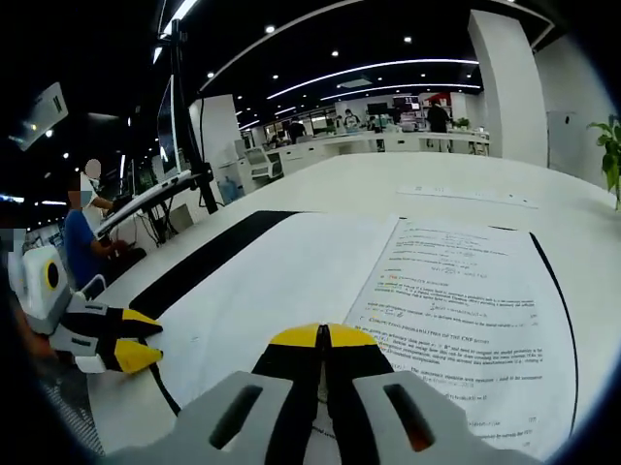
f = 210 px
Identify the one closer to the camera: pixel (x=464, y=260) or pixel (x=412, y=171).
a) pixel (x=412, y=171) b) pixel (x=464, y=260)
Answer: b) pixel (x=464, y=260)
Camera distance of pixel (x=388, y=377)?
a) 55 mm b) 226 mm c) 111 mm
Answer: a) 55 mm
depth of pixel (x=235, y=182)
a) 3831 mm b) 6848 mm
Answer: a) 3831 mm
